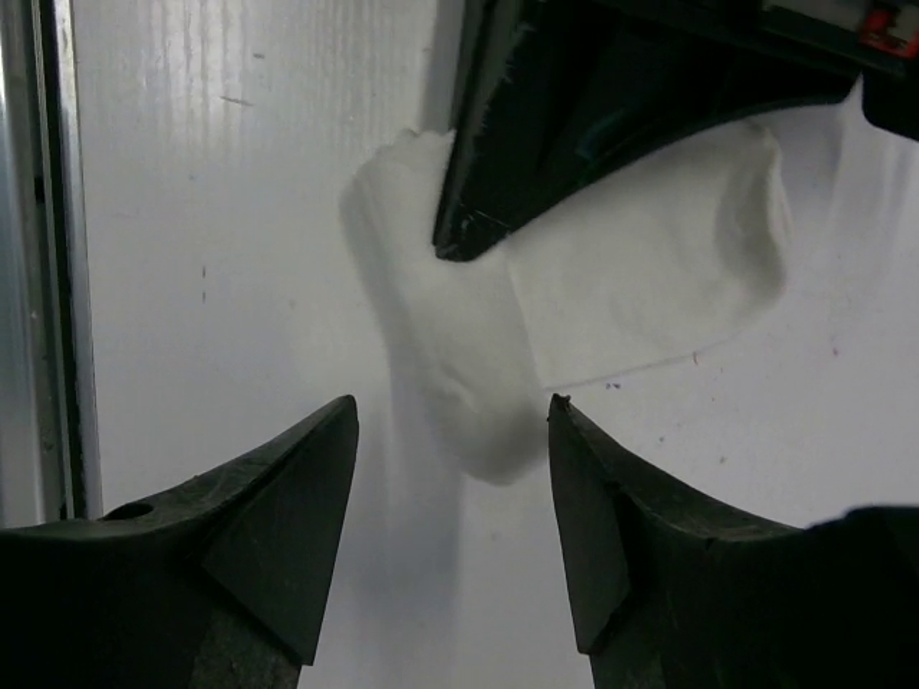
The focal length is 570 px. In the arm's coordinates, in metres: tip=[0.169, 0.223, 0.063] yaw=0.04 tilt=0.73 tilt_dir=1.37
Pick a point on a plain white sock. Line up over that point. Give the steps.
Plain white sock: pixel (474, 389)
Spot straight below the gripper: (425, 367)
Gap right in the picture ≈ 0.018 m
Gap up in the picture ≈ -0.010 m
Picture right, in the arm's axes = (cos(yaw), sin(yaw)) = (cos(0.04), sin(0.04)) = (0.999, 0.040)
Picture up, in the arm's axes = (-sin(yaw), cos(yaw)) = (-0.040, 0.999)
Move = gap right × picture right + gap up × picture up = 0.018 × (0.999, 0.040) + (-0.010) × (-0.040, 0.999) = (0.018, -0.009) m
New position = tip + move = (0.169, 0.223) + (0.018, -0.009) = (0.187, 0.214) m
Distance to move = √(0.018² + (-0.009)²) = 0.02012 m
Lined up before the move (within 0.02 m)? 0.02012 ≥ 0.02, so no
